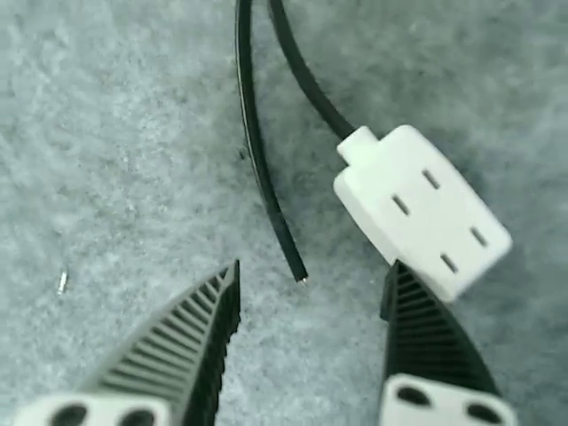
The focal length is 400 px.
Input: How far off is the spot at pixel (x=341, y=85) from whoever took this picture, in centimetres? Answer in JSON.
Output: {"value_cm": 13.2}
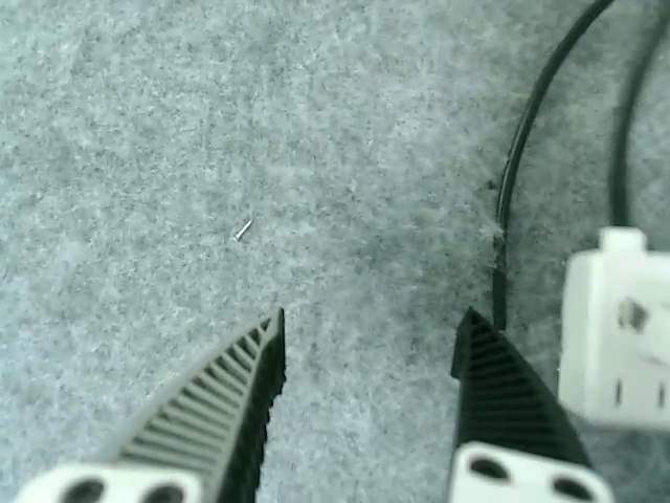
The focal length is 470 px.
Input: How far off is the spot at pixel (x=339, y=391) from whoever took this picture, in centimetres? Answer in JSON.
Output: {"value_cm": 16.3}
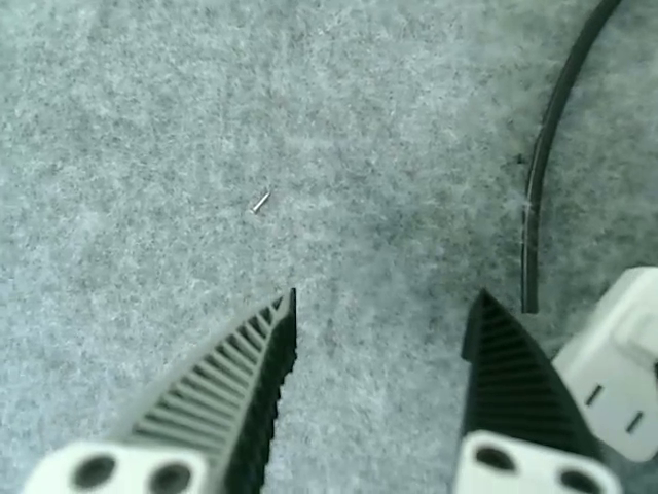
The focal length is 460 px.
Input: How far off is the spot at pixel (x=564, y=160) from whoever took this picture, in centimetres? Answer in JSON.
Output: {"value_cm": 15.5}
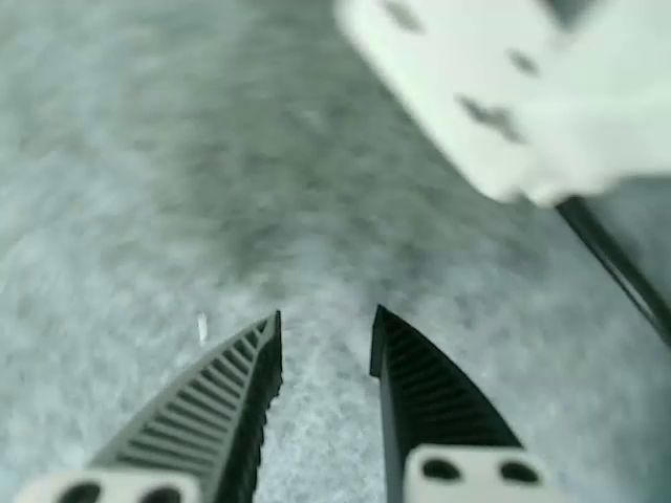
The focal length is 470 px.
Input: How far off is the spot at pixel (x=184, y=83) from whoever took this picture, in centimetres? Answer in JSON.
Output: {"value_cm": 11.3}
